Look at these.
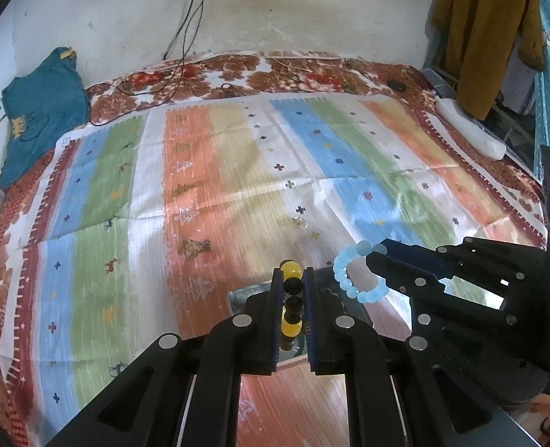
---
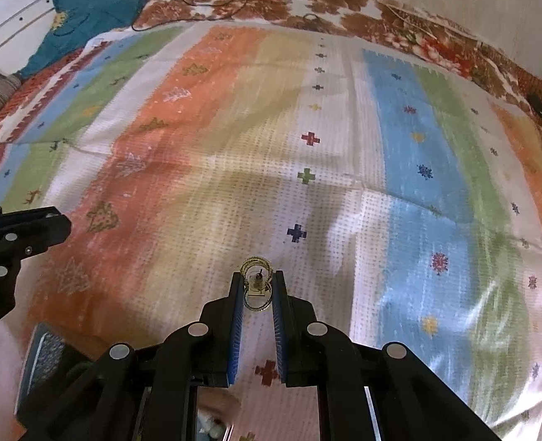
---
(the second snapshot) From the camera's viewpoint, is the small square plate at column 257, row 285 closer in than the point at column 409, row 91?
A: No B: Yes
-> B
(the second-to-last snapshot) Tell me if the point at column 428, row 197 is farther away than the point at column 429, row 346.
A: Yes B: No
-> A
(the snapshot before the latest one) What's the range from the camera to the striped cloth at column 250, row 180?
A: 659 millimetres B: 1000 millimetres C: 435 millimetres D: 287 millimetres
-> C
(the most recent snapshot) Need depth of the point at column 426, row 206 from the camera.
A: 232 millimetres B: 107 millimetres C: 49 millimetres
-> A
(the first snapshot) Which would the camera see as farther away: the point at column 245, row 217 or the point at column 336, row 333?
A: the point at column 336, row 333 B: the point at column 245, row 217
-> B
